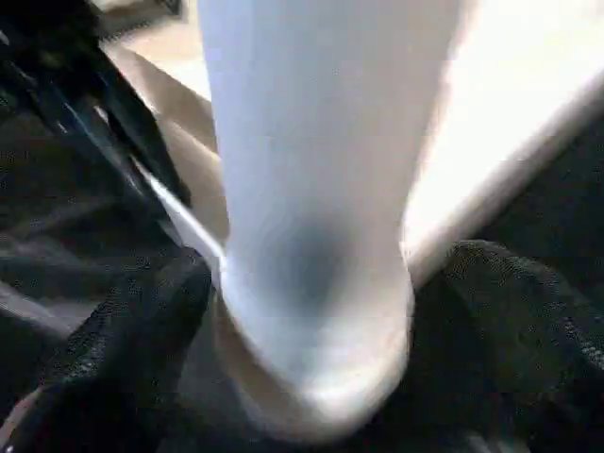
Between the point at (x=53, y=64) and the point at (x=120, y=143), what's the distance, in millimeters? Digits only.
59
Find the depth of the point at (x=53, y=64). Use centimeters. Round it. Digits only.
20
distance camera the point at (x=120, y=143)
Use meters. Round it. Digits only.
0.20
